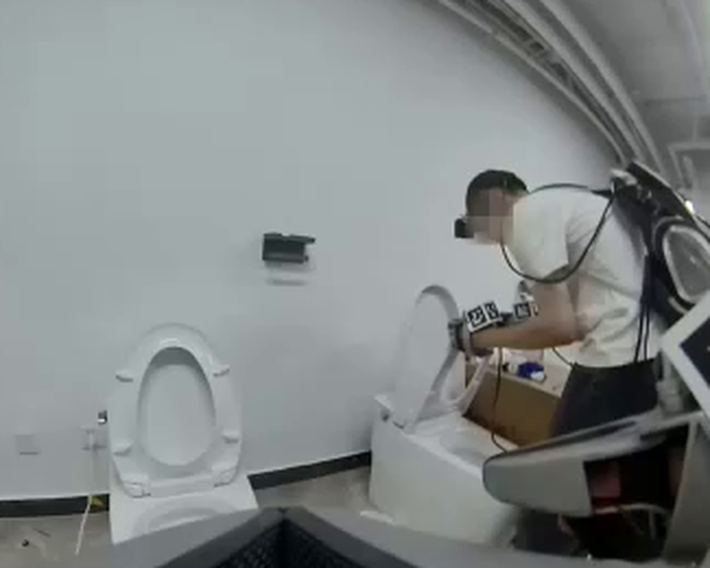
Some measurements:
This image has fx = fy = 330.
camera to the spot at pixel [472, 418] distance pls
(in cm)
The spot at pixel [472, 418] sits about 138.7cm away.

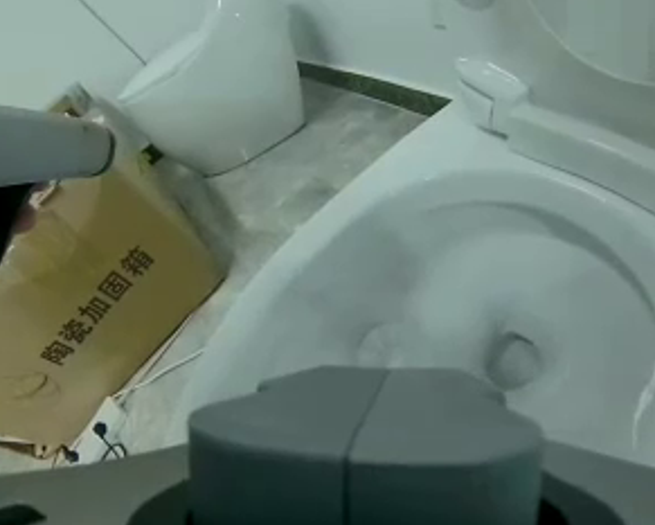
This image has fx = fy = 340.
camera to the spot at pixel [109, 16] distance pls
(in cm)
The spot at pixel [109, 16] sits about 118.0cm away.

